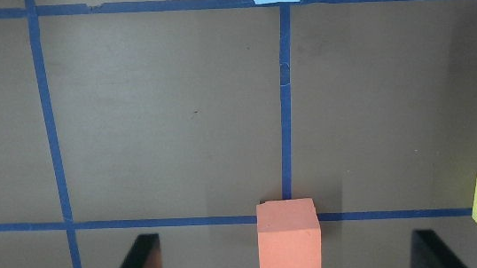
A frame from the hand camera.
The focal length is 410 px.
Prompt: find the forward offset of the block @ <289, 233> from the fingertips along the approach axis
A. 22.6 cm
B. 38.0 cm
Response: A.

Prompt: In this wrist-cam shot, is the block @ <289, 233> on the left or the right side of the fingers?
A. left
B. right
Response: B.

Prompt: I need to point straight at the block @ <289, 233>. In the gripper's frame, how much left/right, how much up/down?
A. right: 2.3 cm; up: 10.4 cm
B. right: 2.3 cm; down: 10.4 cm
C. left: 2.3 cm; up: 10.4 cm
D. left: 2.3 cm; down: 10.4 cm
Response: B.

